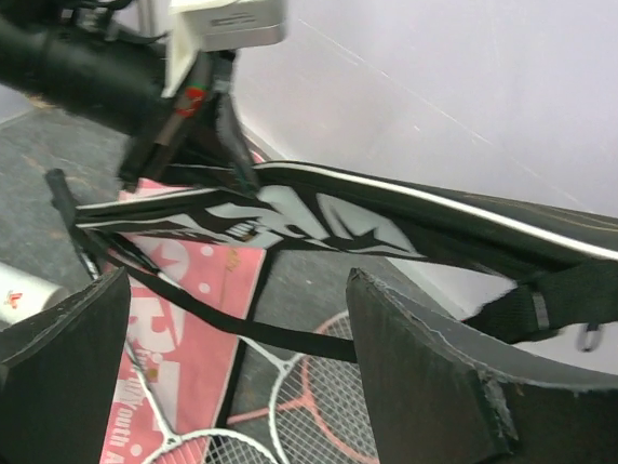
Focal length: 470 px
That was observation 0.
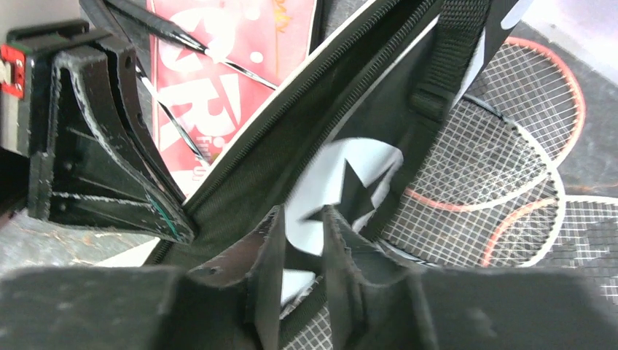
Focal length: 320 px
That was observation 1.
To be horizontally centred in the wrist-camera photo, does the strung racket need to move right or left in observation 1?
Left.

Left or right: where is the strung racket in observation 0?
Left.

